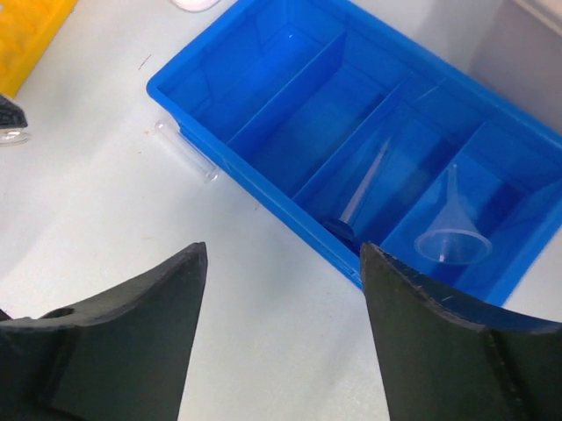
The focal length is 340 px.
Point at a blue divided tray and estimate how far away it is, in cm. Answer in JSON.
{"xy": [291, 92], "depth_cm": 35.0}
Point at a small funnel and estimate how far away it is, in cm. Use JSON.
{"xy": [451, 241], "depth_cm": 31.7}
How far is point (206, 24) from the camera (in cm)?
43.4
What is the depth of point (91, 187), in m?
0.38
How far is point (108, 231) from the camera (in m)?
0.37
